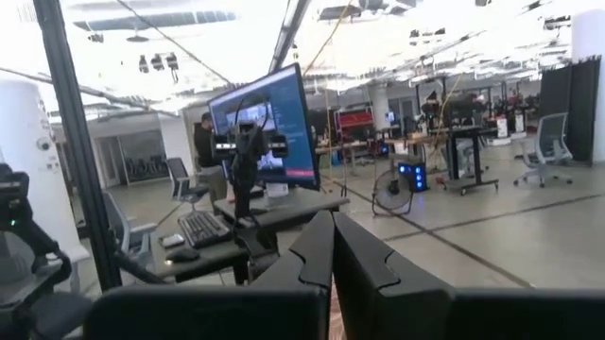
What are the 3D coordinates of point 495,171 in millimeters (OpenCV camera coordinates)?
(3262, -18, 5194)

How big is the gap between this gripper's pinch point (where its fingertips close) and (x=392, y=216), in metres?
4.110

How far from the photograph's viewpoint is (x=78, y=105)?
1.941ft

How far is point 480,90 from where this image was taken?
5.097m

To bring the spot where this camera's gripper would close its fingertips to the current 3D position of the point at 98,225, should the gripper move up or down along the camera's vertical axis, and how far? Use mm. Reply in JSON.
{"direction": "down", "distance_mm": 92}

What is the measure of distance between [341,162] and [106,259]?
4481 millimetres

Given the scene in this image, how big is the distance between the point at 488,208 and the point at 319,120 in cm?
263.8

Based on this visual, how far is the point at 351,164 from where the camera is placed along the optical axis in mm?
5113

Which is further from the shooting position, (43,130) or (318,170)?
(43,130)

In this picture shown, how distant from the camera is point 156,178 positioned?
4534 millimetres

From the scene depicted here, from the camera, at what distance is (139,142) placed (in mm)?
4391

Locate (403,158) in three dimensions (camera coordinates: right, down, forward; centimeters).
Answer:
(158.0, -22.5, 487.6)

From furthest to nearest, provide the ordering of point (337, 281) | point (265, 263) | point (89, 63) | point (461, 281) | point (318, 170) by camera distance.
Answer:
point (89, 63)
point (461, 281)
point (318, 170)
point (265, 263)
point (337, 281)

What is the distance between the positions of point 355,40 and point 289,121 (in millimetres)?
3961

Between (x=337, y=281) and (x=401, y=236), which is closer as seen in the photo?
(x=337, y=281)

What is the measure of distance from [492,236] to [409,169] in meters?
1.804

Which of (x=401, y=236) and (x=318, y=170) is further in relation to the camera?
(x=401, y=236)

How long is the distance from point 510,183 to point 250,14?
14.711ft

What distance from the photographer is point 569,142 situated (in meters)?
4.758

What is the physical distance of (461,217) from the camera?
3711 mm

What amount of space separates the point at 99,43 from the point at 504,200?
5.681 meters

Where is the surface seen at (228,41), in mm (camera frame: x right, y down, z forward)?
(-1011, -1778, 4165)

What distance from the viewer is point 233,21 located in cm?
357.6

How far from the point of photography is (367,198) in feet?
15.341

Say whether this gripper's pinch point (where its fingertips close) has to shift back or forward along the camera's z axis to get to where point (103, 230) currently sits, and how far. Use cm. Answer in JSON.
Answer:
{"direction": "forward", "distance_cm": 54.2}

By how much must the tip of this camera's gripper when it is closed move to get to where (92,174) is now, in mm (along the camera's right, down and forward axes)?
(-435, -15, 509)

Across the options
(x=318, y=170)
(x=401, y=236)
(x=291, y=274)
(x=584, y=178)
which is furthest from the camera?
(x=584, y=178)
